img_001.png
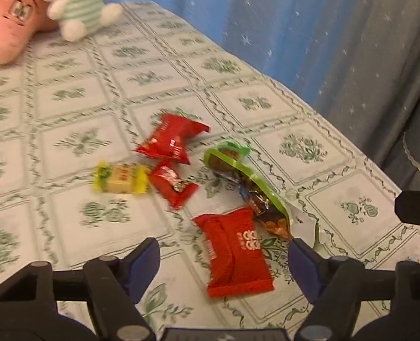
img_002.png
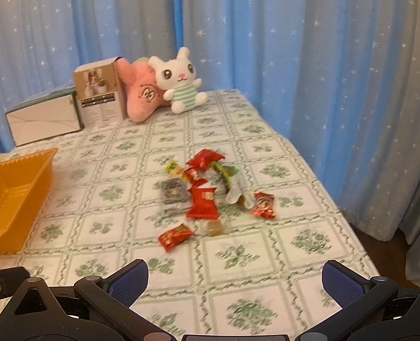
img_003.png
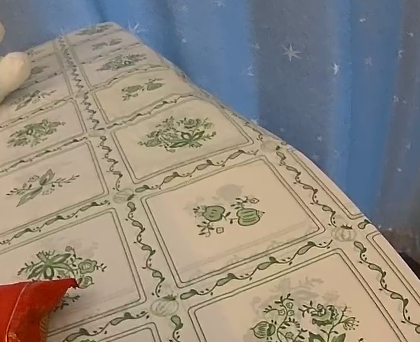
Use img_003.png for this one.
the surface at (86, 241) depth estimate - 24 cm
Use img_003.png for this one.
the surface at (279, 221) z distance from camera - 24 cm
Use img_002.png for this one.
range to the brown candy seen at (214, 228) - 36 cm
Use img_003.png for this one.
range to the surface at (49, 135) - 35 cm
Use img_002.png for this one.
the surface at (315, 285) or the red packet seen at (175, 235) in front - the surface at (315, 285)
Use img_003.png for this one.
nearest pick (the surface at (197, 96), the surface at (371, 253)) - the surface at (371, 253)
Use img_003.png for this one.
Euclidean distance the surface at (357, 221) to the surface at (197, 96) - 17 cm
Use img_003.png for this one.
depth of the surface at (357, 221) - 23 cm
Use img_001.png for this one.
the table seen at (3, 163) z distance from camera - 25 cm
